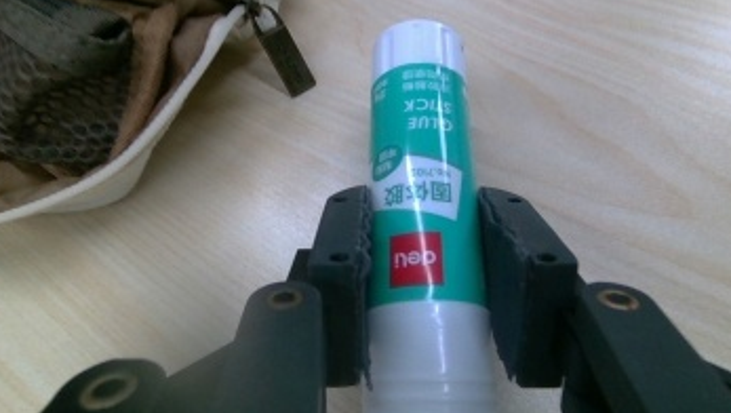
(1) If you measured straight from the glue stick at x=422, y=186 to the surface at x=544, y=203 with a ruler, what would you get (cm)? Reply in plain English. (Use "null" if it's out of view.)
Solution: It's about 5.7 cm.
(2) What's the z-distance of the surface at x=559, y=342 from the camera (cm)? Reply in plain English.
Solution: 7.4 cm, roughly.
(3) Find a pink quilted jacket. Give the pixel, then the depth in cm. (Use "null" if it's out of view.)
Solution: null
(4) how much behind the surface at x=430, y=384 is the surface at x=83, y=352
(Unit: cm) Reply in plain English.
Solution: Roughly 4.9 cm.
